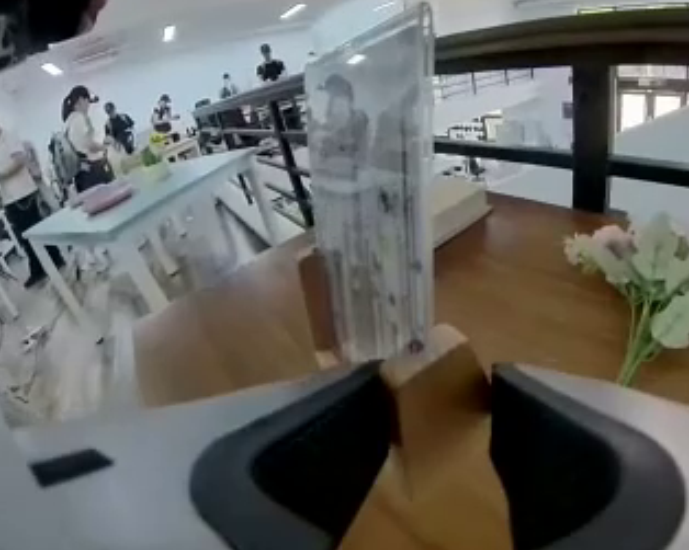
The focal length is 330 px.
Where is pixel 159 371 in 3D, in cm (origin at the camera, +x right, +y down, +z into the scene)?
(-22.7, 12.1, 41.2)

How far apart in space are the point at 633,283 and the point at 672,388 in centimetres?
10.4

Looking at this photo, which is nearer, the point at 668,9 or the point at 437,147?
the point at 668,9

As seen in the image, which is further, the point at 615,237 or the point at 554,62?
the point at 554,62

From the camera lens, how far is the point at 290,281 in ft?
1.635

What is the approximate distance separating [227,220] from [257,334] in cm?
298.0

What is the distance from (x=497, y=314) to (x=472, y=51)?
0.456 meters

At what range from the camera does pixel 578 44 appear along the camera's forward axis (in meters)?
0.306

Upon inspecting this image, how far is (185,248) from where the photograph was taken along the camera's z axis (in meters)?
2.841

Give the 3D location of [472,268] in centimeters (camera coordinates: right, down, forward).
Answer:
(15.3, -0.4, 38.6)

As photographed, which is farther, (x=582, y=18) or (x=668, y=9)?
(x=582, y=18)

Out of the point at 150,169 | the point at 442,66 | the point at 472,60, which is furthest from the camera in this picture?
the point at 150,169

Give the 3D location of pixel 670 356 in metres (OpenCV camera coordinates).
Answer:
(0.252, 0.084, 0.190)

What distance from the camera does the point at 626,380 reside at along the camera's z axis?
0.191 m

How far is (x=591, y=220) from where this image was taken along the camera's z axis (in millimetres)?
378

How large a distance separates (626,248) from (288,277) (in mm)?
438

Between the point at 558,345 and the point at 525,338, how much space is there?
0.101ft

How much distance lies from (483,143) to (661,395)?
1.831 feet

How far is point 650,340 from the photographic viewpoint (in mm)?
198

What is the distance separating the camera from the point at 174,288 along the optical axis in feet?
7.671

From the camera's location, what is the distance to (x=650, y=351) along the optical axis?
196 mm

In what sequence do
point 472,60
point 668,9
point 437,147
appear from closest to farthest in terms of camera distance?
point 668,9
point 472,60
point 437,147

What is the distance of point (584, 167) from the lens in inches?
16.31
